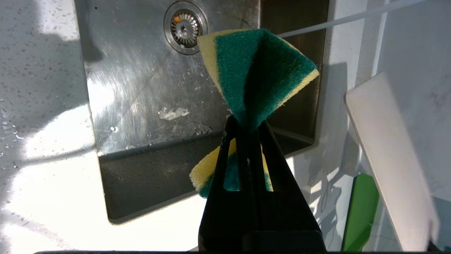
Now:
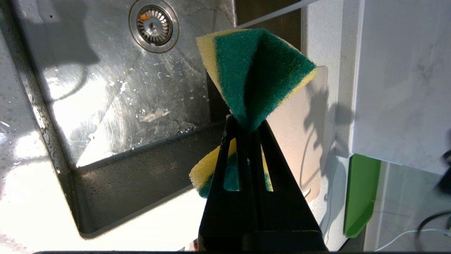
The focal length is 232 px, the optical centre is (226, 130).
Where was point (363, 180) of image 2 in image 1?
[364, 202]
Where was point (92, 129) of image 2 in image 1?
[116, 120]
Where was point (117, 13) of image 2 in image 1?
[154, 12]
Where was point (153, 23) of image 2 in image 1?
[184, 26]
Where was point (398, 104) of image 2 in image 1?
[409, 128]
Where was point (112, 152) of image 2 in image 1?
[131, 145]
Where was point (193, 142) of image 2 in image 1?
[209, 144]
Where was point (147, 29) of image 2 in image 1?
[178, 30]
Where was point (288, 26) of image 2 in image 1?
[311, 44]
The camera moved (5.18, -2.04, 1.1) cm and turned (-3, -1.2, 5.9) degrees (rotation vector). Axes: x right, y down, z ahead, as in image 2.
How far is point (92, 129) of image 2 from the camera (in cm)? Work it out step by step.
In image 1: (116, 120)
Lens distortion: small
With the camera's turn undone = (116, 120) rotated by (3, 1.2, -5.9) degrees = (121, 119)
Shift in x = 121 - 92 = 29 px
Pixels from centre = 121 - 226 = -105 px
Depth = (focal length * move right - pixels from centre * move ahead) / shift = (232 * 5.18 - (-105) * 1.1) / 29 = (1201.76 - (-115.5)) / 29 = 1317.26 / 29 = 45.4 cm
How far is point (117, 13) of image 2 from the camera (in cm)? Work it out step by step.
In image 1: (154, 12)
Lens distortion: small
With the camera's turn undone = (154, 12) rotated by (3, 1.2, -5.9) degrees = (145, 5)
Shift in x = 145 - 117 = 28 px
Pixels from centre = 145 - 226 = -81 px
Depth = (focal length * move right - pixels from centre * move ahead) / shift = (232 * 5.18 - (-81) * 1.1) / 28 = (1201.76 - (-89.1)) / 28 = 1290.86 / 28 = 46.1 cm
